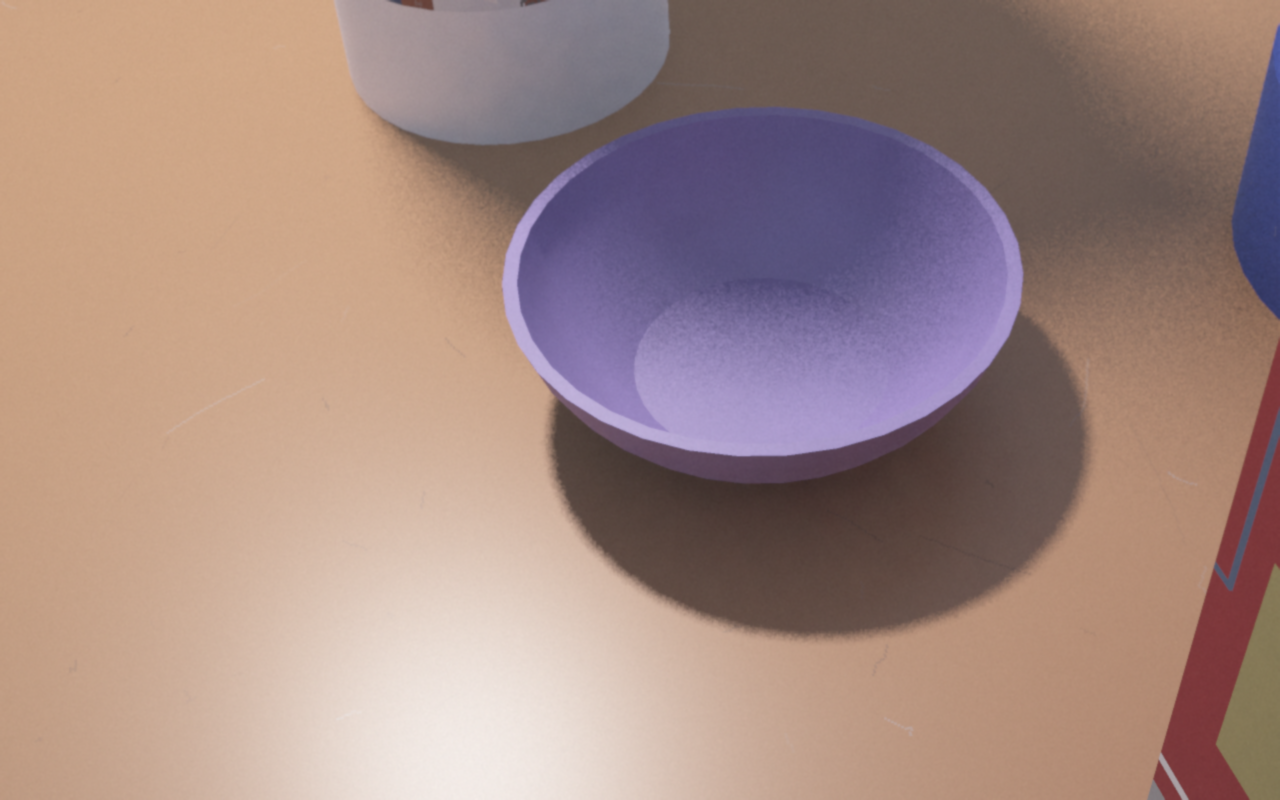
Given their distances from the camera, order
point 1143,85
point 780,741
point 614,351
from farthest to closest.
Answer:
point 1143,85 → point 614,351 → point 780,741

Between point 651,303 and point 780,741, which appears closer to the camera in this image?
point 780,741

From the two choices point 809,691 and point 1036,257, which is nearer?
point 809,691

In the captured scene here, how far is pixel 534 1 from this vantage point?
0.416 m

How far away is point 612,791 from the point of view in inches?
12.28

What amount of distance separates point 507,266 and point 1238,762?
19.1 centimetres

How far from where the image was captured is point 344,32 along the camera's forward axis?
45.0 cm

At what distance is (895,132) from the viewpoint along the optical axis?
1.262 feet

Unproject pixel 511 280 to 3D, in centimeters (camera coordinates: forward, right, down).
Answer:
(35.8, -2.7, -2.5)

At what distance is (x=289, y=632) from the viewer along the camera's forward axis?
13.42 inches

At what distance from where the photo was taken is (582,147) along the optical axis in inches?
17.39

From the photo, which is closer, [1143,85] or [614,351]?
[614,351]

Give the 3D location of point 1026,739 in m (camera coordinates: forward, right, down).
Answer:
(0.314, 0.070, 0.061)

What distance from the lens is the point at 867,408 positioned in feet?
1.205

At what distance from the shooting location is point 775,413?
0.368 m

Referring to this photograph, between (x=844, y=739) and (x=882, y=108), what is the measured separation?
0.190 m

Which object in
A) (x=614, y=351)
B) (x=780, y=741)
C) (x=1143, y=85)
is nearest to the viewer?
(x=780, y=741)

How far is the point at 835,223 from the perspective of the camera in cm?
39.5

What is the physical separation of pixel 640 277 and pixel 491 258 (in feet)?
0.139

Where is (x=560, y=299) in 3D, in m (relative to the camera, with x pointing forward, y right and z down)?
(0.375, -0.017, -0.022)

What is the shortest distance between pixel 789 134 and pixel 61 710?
0.197 metres

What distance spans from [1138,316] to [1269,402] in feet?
0.668
